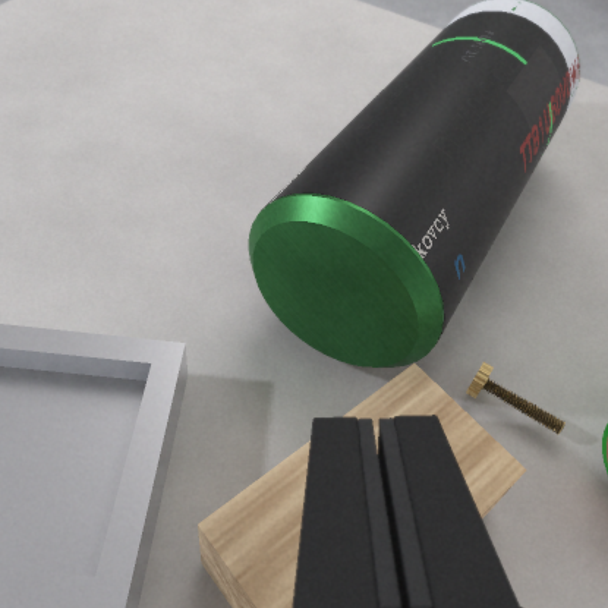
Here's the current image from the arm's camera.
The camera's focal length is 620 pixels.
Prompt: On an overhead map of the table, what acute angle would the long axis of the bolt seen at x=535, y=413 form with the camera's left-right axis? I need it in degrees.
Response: Approximately 35 degrees.

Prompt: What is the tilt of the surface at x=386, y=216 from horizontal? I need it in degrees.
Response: Approximately 12 degrees.

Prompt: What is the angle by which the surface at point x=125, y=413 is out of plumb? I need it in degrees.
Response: Approximately 90 degrees.

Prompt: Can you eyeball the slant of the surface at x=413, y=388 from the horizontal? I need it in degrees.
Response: Approximately 0 degrees.

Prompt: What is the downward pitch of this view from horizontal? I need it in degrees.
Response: Approximately 51 degrees.

